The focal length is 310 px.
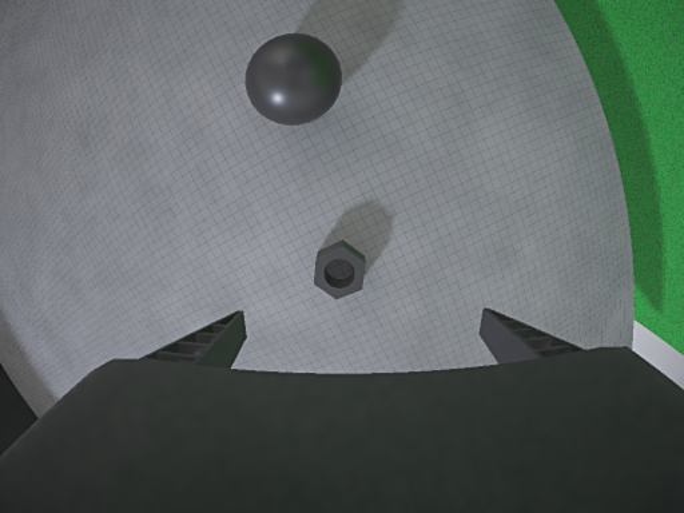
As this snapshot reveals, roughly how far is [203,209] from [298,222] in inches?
3.34

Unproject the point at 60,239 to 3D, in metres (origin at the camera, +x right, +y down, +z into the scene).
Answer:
(-0.328, -0.019, 0.263)

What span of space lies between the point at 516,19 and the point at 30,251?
0.61m

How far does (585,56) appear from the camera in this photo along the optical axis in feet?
1.13

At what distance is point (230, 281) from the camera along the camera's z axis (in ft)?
0.88

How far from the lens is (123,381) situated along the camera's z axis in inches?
1.42

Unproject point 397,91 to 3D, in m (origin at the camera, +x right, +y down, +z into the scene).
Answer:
(0.043, -0.129, 0.221)

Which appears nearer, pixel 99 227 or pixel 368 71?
pixel 368 71

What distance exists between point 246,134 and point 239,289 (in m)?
0.13

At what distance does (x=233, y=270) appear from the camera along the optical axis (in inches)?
10.49

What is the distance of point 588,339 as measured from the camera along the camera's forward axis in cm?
28.2

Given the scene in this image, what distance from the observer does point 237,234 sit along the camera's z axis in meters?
0.26

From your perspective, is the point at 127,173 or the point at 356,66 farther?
the point at 127,173

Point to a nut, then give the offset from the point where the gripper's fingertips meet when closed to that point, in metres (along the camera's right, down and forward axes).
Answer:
(331, 282), offset (-0.017, -0.006, 0.134)

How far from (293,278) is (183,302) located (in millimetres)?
116

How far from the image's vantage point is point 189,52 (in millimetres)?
211

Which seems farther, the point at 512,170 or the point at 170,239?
the point at 170,239

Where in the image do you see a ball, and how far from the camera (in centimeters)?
[293, 79], 16.3 centimeters

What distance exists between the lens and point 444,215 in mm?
248
